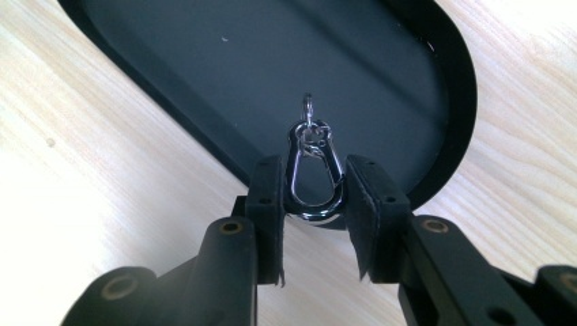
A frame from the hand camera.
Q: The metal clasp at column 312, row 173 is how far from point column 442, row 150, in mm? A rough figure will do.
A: 89 millimetres
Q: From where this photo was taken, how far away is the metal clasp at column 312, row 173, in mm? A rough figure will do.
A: 202 millimetres
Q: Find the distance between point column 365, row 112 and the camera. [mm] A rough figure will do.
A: 202 millimetres
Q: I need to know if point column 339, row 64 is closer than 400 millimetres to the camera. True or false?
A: true
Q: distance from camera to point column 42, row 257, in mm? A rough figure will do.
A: 202 millimetres
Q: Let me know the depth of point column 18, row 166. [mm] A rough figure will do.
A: 203 millimetres
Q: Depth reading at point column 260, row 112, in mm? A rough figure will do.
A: 202 millimetres
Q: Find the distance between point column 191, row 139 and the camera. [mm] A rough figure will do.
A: 202 millimetres
